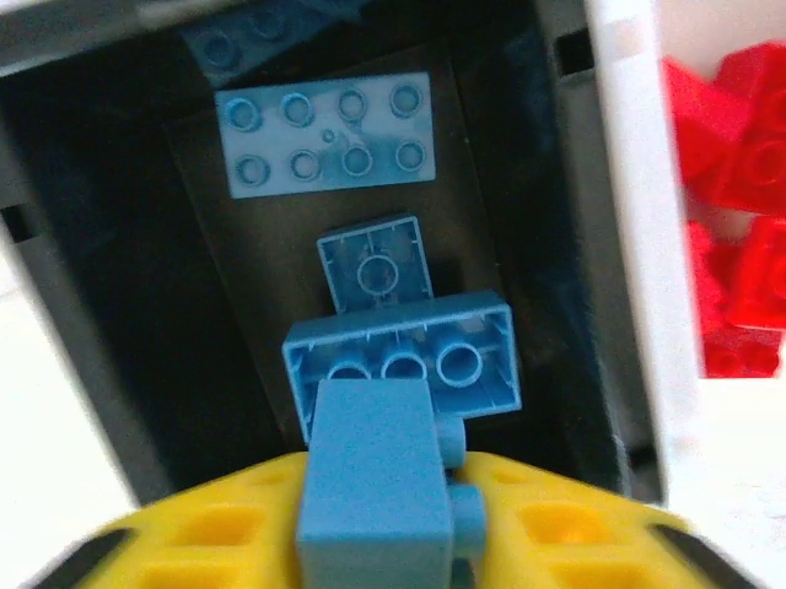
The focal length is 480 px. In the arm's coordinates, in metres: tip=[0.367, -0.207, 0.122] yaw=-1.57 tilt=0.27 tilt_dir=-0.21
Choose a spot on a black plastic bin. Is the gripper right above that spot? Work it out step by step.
Black plastic bin: at (184, 307)
Spot straight below the gripper: (390, 478)
Gap right in the picture ≈ -0.058 m
Gap up in the picture ≈ 0.021 m
Picture right, in the arm's axes = (cos(yaw), sin(yaw)) = (cos(-1.57), sin(-1.57)) = (0.001, -1.000)
Picture up, in the arm's axes = (-sin(yaw), cos(yaw)) = (1.000, 0.001)
Move = gap right × picture right + gap up × picture up = -0.058 × (0.001, -1.000) + 0.021 × (1.000, 0.001) = (0.021, 0.058) m
New position = tip + move = (0.367, -0.207) + (0.021, 0.058) = (0.388, -0.149) m
Length of the move = √(0.021² + 0.058²) = 0.062 m
Lined up (within 0.02 m)? 0.062 ≥ 0.02, so no
